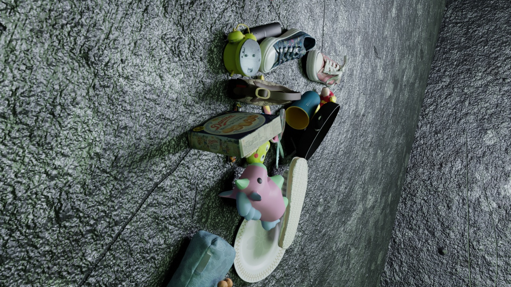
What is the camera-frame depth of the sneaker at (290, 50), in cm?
94.0
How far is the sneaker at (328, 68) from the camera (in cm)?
118.1
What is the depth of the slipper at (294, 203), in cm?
106.6
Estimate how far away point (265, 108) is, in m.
0.955
